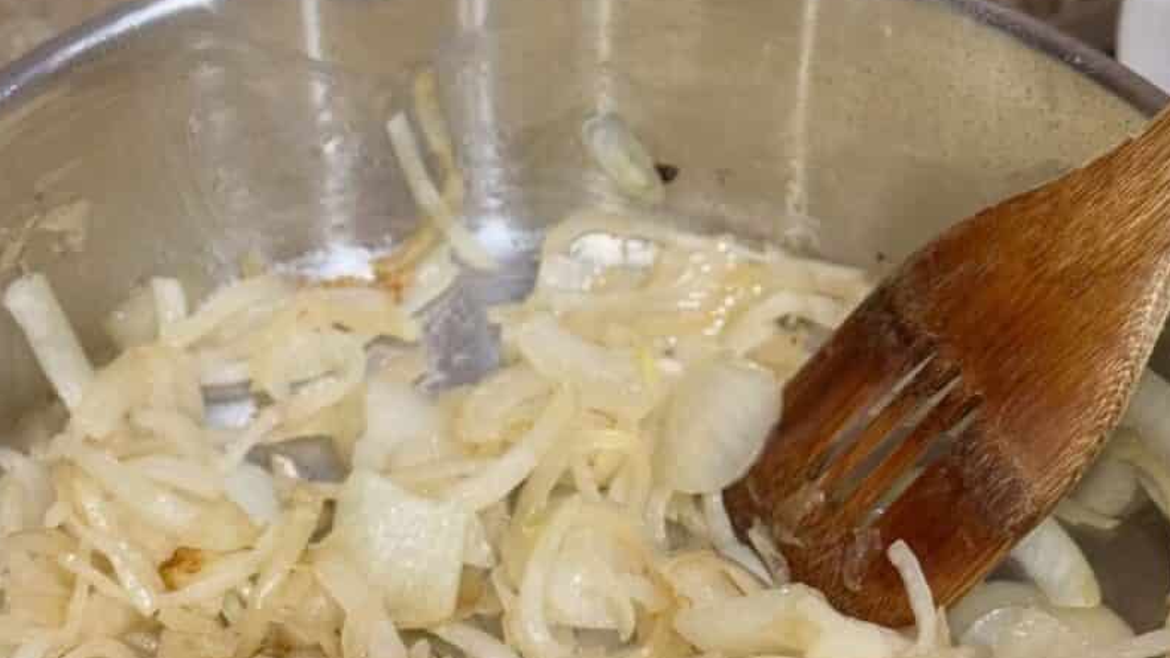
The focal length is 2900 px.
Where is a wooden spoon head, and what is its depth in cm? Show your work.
Position in the image: (954, 401)
Opposite edges: (795, 575), (1111, 160)
Size in the image = √((1111 - 795)² + (575 - 160)²) = 522 px
Physical size ≈ 9.3 cm
Distance = focal length × physical size / size in the image = 2900 × 9.3 / 522 = 51.7 cm
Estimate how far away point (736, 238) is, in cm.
59.2
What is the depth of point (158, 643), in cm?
53.1
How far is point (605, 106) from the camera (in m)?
0.580
